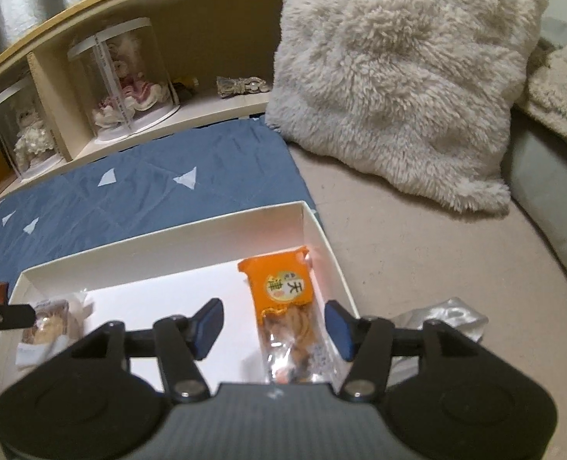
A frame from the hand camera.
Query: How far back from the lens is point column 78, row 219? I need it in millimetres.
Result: around 325 mm
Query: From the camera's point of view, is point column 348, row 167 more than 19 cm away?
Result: yes
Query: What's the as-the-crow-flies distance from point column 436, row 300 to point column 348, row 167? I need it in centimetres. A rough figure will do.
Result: around 21 cm
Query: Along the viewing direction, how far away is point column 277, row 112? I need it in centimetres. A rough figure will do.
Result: around 38 cm
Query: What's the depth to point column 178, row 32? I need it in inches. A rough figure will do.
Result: around 21 in
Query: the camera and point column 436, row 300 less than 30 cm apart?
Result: yes
